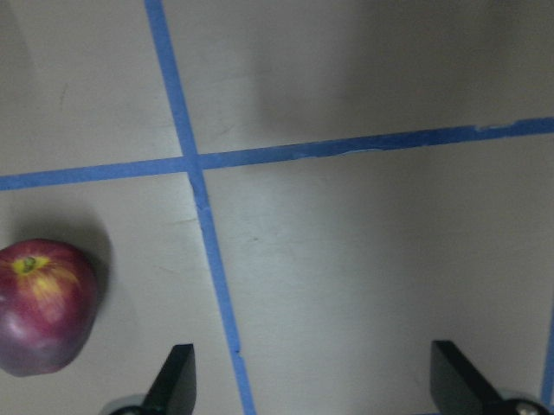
- Guess how far the spot at pixel <189, 131> is from the lens. Give it in mm. Tell me briefly.
- 248 millimeters.
- How far is the spot at pixel <96, 54> located from the spot at pixel <430, 88>, in mm? Tell me briefly.
- About 195 millimeters apart.
- depth from camera for the spot at pixel <404, 37>
Give it in mm. Answer in a sentence.
- I'd say 223 millimeters.
